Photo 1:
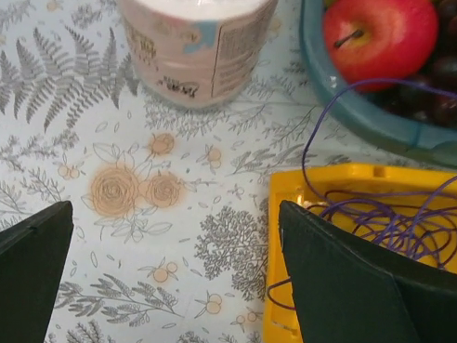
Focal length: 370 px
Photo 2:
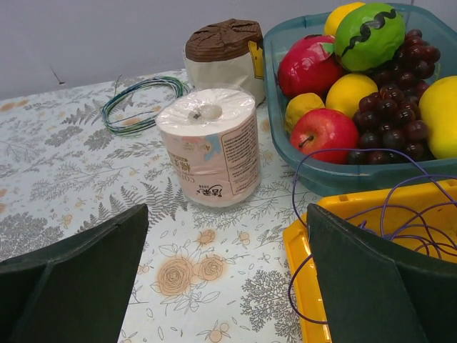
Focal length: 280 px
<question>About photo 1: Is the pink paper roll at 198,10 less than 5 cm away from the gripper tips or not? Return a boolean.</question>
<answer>false</answer>
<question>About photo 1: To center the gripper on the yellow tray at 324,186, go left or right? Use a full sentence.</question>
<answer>Relative to the gripper, the yellow tray at 324,186 is on the right.</answer>
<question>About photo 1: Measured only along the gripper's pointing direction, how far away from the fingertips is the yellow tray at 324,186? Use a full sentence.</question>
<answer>The fingertips would draw even with the yellow tray at 324,186 after a forward move of 6.1 cm.</answer>
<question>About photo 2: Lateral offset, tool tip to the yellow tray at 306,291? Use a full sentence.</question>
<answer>For the fingers to line up with the yellow tray at 306,291, the hand should shift 6.7 cm right.</answer>
